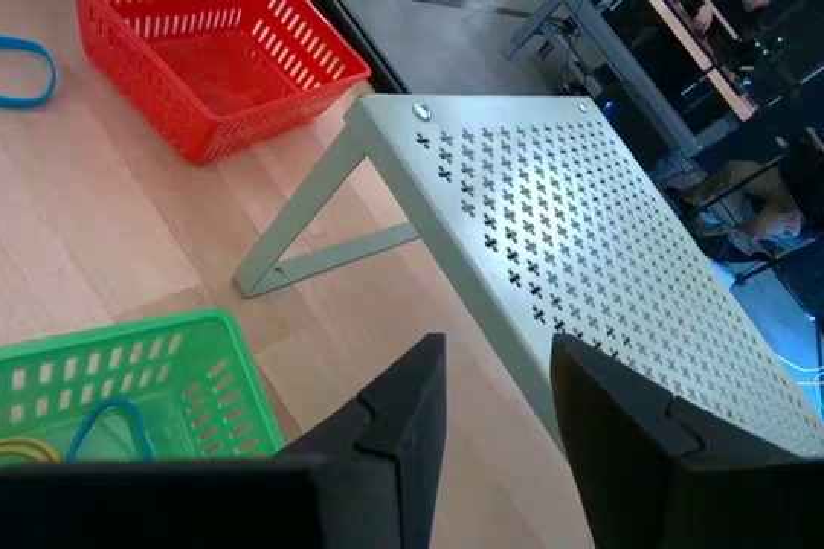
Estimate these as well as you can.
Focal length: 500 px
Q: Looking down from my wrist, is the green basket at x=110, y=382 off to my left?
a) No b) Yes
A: b
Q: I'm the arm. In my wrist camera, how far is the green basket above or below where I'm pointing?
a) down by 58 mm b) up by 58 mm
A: a
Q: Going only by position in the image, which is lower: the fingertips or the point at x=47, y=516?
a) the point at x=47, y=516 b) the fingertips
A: a
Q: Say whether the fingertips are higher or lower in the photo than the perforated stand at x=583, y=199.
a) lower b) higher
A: a
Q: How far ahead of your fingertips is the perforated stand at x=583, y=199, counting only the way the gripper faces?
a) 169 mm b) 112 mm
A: a
